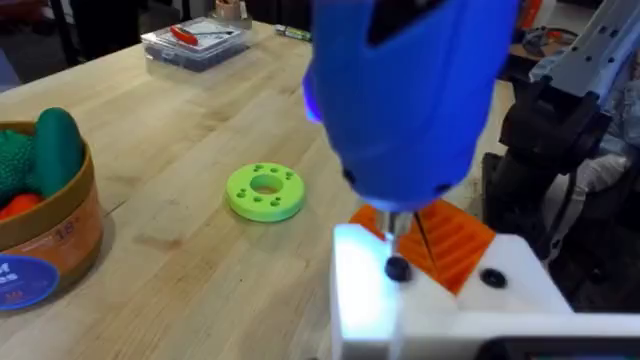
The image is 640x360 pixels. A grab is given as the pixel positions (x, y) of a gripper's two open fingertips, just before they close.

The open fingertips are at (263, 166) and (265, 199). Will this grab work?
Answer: Yes

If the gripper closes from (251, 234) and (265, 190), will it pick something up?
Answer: Yes

